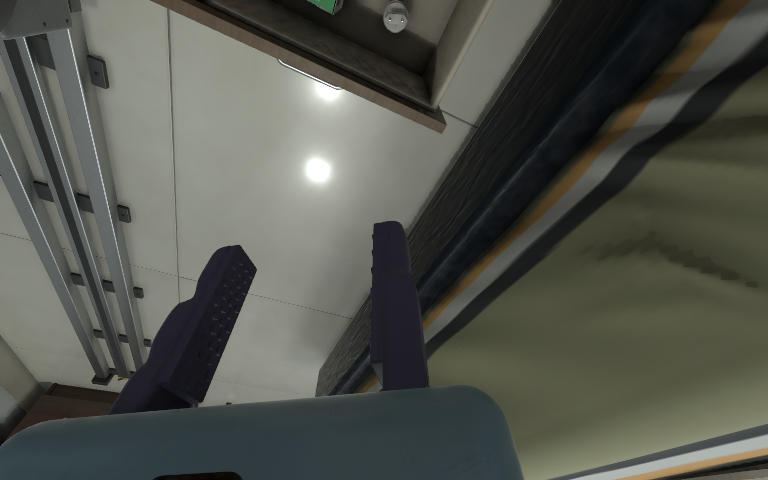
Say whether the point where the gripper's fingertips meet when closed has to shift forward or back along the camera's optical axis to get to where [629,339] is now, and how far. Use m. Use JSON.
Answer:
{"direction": "forward", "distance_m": 0.195}

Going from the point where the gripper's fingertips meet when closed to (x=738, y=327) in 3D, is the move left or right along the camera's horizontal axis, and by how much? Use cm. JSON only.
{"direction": "right", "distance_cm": 29.7}

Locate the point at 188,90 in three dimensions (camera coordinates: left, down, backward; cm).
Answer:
(44.1, -33.7, -67.0)

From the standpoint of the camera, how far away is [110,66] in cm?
63.9

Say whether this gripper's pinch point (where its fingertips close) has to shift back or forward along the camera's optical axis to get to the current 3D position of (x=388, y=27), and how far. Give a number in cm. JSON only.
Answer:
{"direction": "forward", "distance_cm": 37.0}

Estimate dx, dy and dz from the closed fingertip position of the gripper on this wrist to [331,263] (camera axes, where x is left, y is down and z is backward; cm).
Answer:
(18.2, 8.3, -92.9)

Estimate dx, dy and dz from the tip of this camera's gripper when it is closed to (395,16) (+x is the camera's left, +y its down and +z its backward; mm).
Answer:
(-21, -348, -345)

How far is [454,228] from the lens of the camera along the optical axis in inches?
24.25

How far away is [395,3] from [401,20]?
42 mm

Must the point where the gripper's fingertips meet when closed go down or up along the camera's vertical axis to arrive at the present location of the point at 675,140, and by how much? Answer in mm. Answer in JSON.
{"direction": "up", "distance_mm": 108}

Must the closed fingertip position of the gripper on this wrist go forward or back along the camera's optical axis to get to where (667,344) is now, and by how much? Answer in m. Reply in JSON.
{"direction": "forward", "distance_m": 0.166}

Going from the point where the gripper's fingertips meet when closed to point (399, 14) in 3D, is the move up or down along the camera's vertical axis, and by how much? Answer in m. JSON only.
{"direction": "up", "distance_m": 0.350}

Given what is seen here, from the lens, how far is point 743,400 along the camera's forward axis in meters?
0.241

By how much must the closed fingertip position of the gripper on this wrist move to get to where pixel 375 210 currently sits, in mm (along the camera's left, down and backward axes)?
(22, -88, -774)

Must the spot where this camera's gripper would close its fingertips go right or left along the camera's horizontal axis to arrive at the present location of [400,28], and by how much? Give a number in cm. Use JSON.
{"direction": "right", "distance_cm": 3.0}

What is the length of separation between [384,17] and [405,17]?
38 millimetres

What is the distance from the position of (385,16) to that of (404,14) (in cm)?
3.2

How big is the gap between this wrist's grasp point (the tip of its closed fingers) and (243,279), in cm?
5.5

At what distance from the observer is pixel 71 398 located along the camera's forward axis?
66.71 inches

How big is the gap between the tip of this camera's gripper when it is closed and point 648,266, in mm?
341
